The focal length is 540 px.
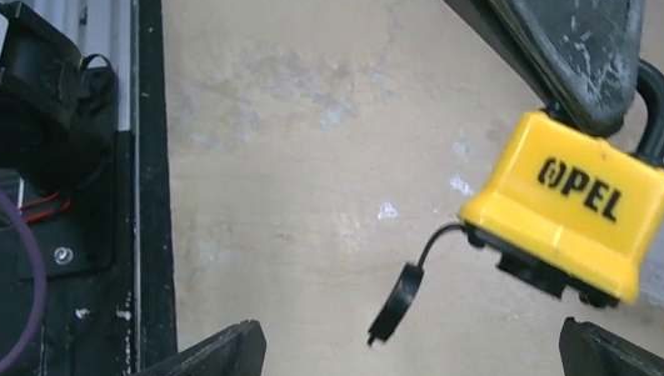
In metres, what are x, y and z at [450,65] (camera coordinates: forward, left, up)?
(0.537, -0.119, 0.122)

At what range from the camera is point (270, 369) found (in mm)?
419

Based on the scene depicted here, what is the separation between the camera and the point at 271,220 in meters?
0.476

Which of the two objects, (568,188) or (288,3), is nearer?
(568,188)

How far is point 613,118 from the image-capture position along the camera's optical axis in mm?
130

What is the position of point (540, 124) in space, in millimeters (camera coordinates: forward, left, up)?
(133, -53, 16)

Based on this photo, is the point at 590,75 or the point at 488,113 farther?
the point at 488,113

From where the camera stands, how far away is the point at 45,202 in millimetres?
482

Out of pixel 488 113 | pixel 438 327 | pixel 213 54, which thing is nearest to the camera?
pixel 438 327

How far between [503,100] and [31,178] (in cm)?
40.5

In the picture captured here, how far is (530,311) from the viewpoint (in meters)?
0.419

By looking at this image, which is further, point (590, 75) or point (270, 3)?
point (270, 3)

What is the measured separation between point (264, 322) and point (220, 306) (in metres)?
0.038

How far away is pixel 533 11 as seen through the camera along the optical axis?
13.6 centimetres

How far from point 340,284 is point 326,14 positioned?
290 mm

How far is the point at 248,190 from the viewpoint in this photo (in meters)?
0.491

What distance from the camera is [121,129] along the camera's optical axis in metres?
0.523

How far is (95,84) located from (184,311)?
0.232 m

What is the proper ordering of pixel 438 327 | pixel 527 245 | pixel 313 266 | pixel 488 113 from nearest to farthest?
pixel 527 245 → pixel 438 327 → pixel 313 266 → pixel 488 113

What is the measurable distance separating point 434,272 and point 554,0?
32.9 centimetres

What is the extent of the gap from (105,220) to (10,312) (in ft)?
0.310

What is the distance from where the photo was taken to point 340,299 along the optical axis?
0.439m

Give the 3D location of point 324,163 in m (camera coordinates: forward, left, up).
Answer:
(0.497, 0.005, 0.022)
